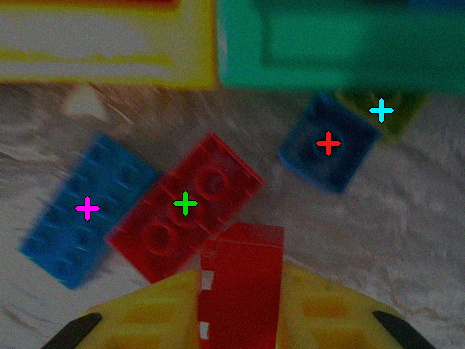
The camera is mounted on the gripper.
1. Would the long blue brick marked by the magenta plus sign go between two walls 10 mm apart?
No
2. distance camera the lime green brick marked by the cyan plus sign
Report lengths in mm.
119 mm
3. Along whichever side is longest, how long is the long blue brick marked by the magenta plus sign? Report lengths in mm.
63 mm
